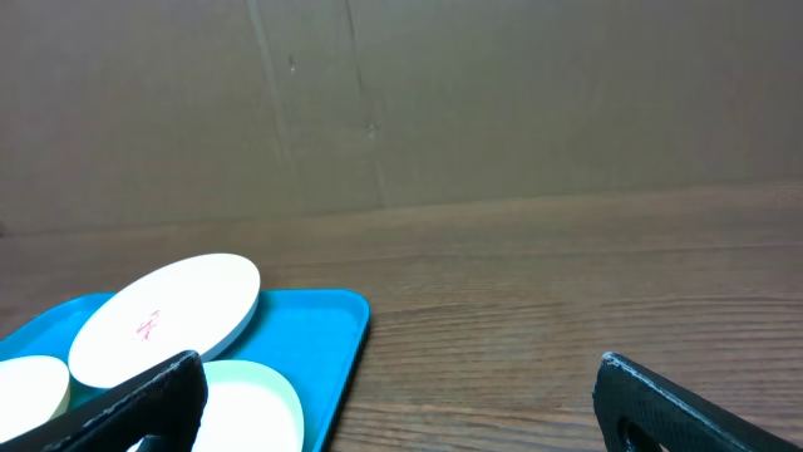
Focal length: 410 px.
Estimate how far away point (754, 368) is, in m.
0.283
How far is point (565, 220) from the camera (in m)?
0.513
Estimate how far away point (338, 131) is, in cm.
61.1
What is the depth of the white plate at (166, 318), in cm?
39.3
